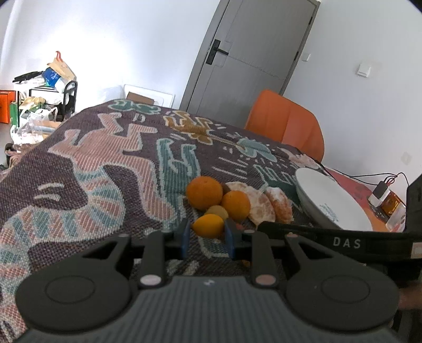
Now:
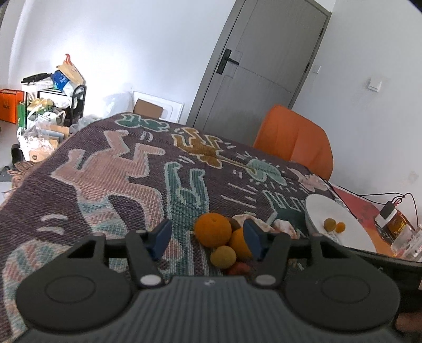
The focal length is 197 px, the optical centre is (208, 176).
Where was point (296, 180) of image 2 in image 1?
[286, 158]
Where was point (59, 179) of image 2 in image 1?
[56, 153]
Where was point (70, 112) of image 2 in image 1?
[62, 108]
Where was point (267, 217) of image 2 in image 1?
[258, 187]
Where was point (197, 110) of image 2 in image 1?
[189, 99]
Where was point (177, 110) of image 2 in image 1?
[168, 101]
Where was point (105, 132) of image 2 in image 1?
[99, 115]
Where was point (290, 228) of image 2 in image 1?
[281, 193]
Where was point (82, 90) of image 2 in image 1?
[73, 86]
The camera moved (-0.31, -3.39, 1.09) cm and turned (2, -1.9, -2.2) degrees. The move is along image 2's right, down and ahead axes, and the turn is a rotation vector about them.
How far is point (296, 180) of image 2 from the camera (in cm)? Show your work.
Match in image 1: (286, 158)
Lens distortion: too large to triangulate
Estimated depth ≈ 48.4 cm
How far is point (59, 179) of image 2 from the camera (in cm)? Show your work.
Match in image 1: (56, 153)
Lens distortion: too large to triangulate
Estimated depth ≈ 19.9 cm
